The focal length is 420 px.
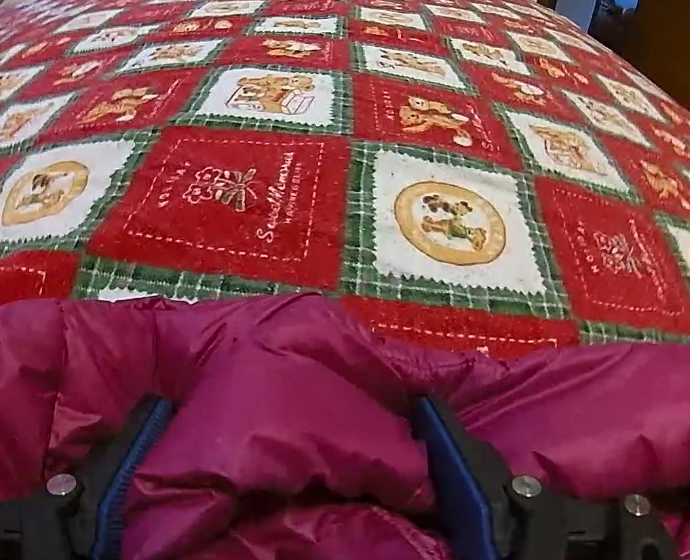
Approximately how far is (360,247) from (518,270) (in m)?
0.065

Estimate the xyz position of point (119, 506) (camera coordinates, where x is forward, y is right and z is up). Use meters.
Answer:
(0.063, -0.042, -0.044)

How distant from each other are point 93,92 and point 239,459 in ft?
0.911

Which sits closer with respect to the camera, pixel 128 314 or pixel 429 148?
pixel 128 314

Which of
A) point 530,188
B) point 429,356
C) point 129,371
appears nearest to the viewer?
point 129,371

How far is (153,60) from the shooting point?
10.67 inches

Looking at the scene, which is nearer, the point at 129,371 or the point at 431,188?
the point at 129,371

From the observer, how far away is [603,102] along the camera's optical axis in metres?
0.336

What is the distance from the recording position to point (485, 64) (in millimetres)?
334

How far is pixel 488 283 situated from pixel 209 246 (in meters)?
0.104

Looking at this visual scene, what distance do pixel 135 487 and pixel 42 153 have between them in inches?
8.07

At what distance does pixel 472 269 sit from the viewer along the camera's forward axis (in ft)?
0.508

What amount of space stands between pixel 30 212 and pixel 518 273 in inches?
8.38

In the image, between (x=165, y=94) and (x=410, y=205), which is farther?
(x=165, y=94)

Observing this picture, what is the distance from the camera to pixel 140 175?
0.546 ft

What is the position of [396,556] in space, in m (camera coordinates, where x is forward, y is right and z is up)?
(0.068, 0.012, -0.053)

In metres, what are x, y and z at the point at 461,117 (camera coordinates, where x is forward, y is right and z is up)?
(0.240, 0.075, 0.100)

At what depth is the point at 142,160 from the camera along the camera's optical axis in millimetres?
174

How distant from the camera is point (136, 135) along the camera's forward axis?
18.9 cm

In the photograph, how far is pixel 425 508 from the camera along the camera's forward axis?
8.3 centimetres

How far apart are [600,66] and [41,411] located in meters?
0.651

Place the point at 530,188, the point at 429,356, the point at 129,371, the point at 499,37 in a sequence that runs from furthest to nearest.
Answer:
the point at 499,37, the point at 530,188, the point at 429,356, the point at 129,371

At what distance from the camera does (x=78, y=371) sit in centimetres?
8.4
